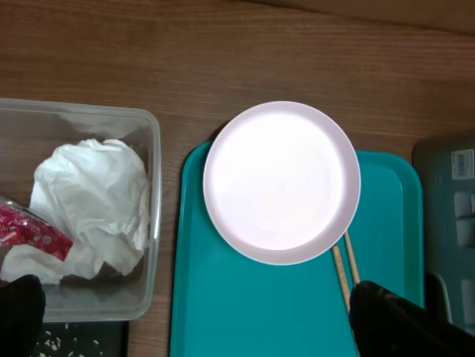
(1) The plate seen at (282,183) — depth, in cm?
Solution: 39.0 centimetres
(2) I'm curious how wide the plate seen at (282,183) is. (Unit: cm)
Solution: 18.8 centimetres
